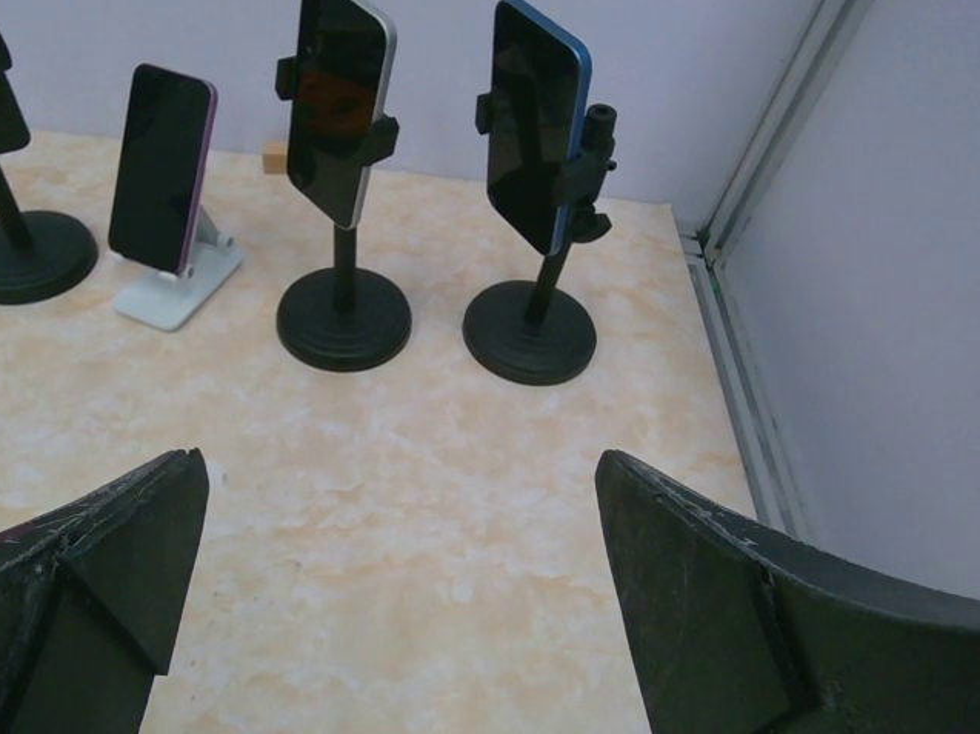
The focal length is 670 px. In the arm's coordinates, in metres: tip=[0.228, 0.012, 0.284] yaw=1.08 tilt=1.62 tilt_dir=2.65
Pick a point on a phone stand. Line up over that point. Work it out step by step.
Phone stand: at (530, 326)
Where the gripper would land: below the picture
Error right in the picture ~ 0.121 m
Error up in the picture ~ 0.317 m
Picture right, in the arm's axes = (cos(yaw), sin(yaw)) = (cos(1.08), sin(1.08)) = (0.471, 0.882)
Picture up, in the arm's axes = (-sin(yaw), cos(yaw)) = (-0.882, 0.471)
Move = error right * picture right + error up * picture up = 0.121 * (0.471, 0.882) + 0.317 * (-0.882, 0.471) = (-0.223, 0.256) m
Target = tip + move = (0.228, 0.012) + (-0.223, 0.256) = (0.005, 0.268) m
Distance to move = sqrt((-0.223)**2 + 0.256**2) = 0.340 m
Lined up before the move (within 0.02 m)? 0.340 >= 0.02, so no
